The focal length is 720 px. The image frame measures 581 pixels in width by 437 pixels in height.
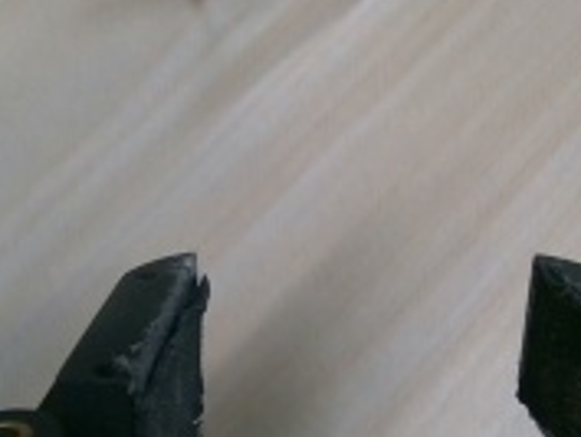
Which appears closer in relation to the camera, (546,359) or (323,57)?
(546,359)

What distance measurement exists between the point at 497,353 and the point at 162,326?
97 mm

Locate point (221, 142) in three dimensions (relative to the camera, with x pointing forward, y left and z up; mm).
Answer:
(159, 15, 16)

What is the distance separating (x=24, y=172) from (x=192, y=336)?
7.4 cm

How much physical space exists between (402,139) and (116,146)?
0.213 ft

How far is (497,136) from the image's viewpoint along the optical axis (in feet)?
0.572

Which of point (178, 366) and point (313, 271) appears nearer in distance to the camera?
point (178, 366)

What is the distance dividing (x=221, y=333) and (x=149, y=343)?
0.069 meters

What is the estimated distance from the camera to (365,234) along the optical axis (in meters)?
0.158

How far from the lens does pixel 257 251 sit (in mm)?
152

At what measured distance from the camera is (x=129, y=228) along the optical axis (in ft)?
0.487

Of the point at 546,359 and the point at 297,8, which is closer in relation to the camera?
the point at 546,359

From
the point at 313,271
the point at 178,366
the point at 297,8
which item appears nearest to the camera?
the point at 178,366

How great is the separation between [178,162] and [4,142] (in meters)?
0.036

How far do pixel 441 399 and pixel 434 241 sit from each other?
35 millimetres

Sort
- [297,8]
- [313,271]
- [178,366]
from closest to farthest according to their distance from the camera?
[178,366] → [313,271] → [297,8]

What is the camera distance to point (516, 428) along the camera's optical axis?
0.149 meters

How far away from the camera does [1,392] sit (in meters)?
0.133

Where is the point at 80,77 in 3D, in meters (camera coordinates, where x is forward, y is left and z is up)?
(0.159, 0.046, 0.031)

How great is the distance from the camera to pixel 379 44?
0.581 feet

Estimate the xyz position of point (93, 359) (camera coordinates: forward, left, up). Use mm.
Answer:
(72, 20, -14)

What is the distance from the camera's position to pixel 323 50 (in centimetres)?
17.3

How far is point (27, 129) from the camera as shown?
0.498 ft
